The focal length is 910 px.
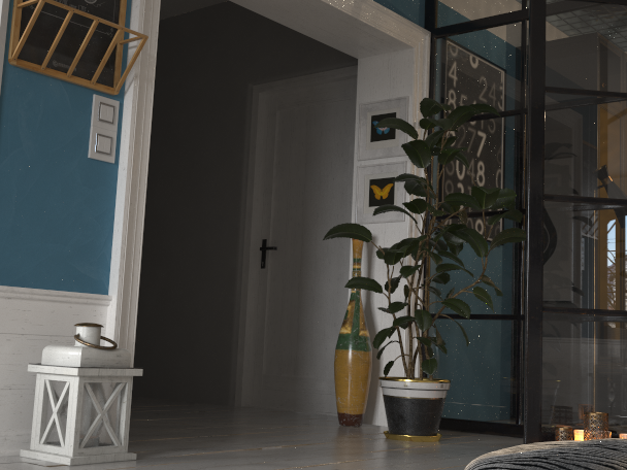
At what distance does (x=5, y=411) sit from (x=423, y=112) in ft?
9.09

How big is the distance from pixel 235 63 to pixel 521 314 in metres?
3.03

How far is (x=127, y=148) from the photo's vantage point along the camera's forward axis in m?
3.70

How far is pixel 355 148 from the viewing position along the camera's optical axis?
5.61 meters

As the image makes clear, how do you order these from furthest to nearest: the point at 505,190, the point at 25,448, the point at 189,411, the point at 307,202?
the point at 307,202
the point at 189,411
the point at 505,190
the point at 25,448

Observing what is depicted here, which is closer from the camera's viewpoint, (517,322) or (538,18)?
(538,18)

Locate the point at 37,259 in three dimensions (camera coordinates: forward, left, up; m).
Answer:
(3.42, 1.02, -0.09)

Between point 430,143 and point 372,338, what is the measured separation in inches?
48.9

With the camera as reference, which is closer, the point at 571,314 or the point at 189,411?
the point at 571,314

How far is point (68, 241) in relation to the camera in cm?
352

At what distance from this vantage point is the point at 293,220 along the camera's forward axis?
20.9ft

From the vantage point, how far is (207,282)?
665cm

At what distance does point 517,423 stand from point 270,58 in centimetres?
314

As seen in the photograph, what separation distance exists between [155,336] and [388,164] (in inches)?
99.8

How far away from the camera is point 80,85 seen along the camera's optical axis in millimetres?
3584

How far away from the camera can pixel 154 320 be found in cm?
698

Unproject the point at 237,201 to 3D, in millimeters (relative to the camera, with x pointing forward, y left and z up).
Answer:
(6563, 544, 241)

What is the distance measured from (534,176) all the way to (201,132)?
3132mm

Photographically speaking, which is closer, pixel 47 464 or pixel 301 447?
pixel 47 464

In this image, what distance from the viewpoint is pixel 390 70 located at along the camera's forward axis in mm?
5512

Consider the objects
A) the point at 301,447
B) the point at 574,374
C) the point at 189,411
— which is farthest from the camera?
the point at 189,411

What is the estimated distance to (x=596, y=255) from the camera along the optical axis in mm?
4488

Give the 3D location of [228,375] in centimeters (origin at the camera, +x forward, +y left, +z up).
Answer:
(640, 59, -98)
